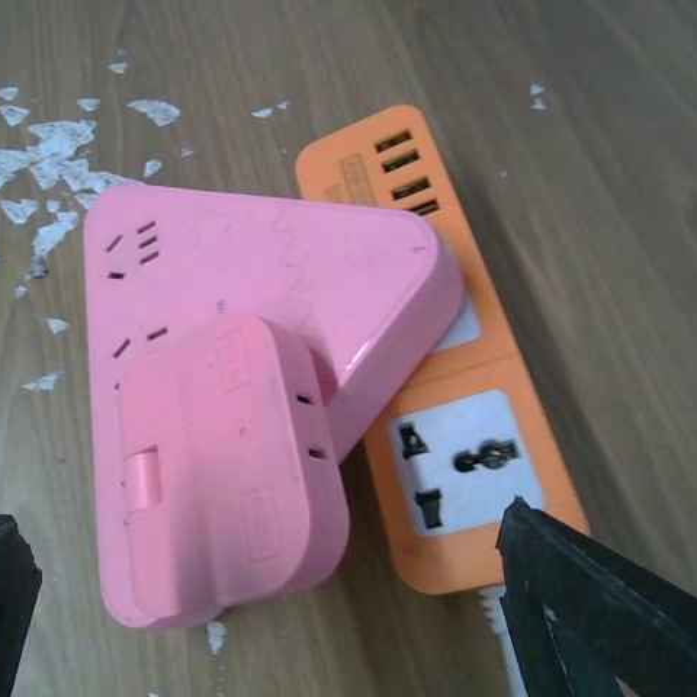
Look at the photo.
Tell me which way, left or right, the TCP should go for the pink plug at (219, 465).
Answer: Left
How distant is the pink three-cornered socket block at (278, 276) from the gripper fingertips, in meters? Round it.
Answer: About 0.08 m
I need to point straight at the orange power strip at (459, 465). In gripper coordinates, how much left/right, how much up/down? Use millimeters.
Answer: Right: 52 mm, down: 24 mm
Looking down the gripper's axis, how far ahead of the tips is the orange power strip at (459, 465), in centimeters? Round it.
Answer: About 5 cm
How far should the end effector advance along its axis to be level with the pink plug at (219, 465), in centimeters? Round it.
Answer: About 3 cm
